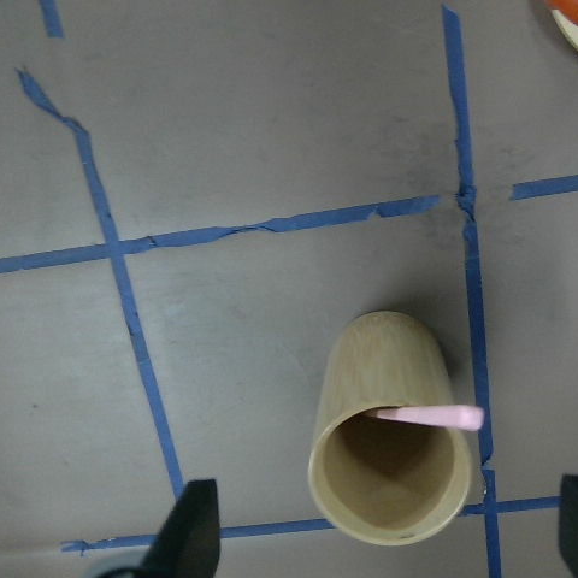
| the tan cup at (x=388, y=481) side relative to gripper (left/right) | Right. |
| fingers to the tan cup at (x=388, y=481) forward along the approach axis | 16.3 cm. |
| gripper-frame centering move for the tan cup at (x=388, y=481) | Right by 1.3 cm / down by 7.0 cm. |
